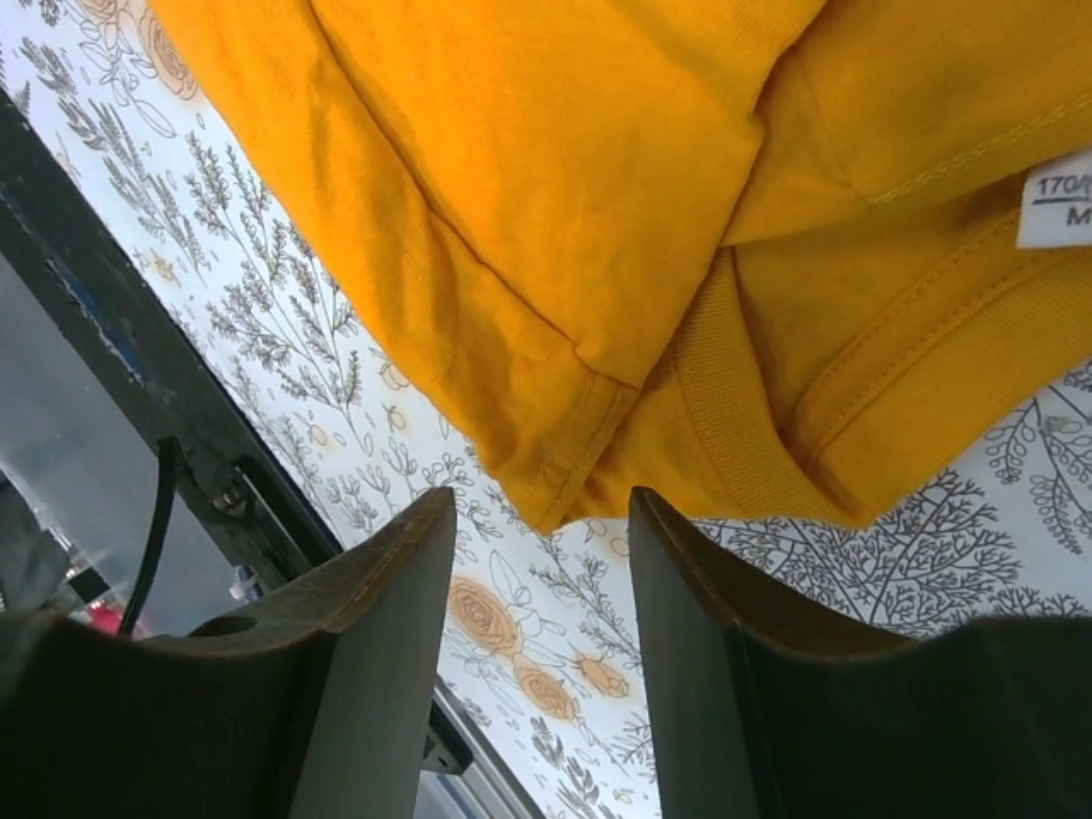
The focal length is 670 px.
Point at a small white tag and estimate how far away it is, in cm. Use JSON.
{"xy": [1055, 214], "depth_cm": 9.5}
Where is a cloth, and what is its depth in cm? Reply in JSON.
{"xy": [490, 166], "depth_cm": 14.3}
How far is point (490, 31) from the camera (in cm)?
12.9
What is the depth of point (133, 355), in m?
0.338
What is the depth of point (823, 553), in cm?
16.0
